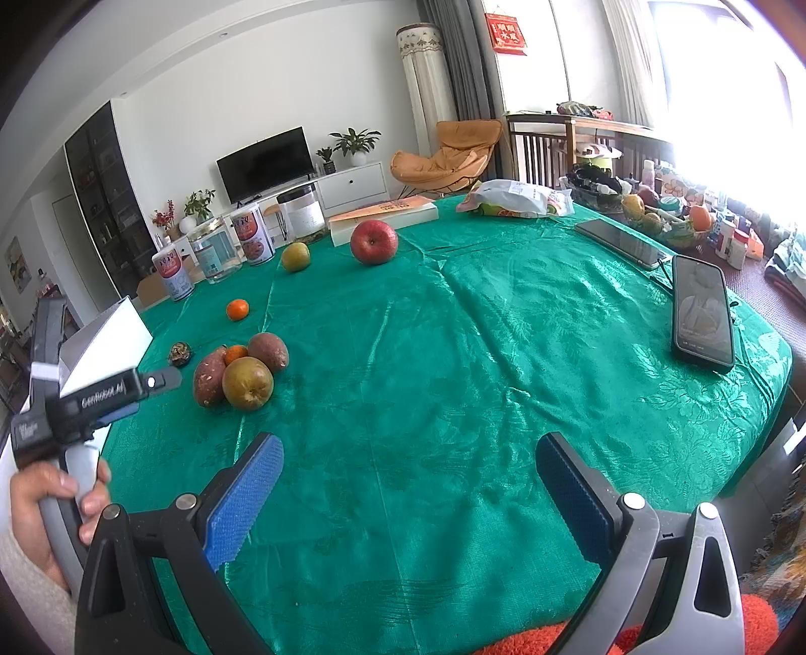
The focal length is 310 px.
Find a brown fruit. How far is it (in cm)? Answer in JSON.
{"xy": [247, 385], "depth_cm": 24.3}
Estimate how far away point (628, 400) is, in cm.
19.4
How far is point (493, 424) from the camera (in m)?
0.210
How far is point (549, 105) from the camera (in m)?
1.830
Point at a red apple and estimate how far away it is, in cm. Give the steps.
Pixel: (373, 242)
Opposite edges: (350, 242), (398, 242)
Apparent size = 398 - 350 = 48 px
Real size ≈ 6.8 cm
Distance = focal length × real size / apparent size = 310 × 6.8 / 48 = 43.9 cm
